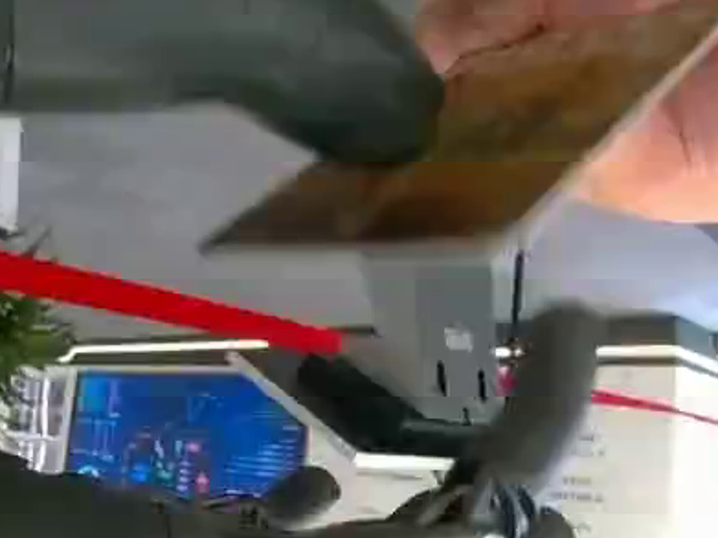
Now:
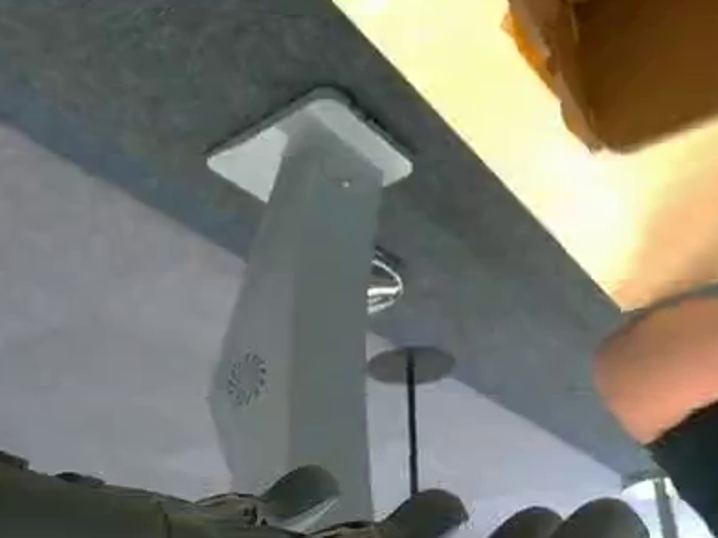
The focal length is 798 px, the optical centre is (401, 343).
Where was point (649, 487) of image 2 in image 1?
out of view
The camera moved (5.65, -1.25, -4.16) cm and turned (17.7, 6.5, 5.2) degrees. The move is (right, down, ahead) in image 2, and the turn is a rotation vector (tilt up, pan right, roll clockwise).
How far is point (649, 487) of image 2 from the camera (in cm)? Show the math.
Same point in image 1: out of view, so can't triangulate
Depth by eye ≈ 474.7 cm
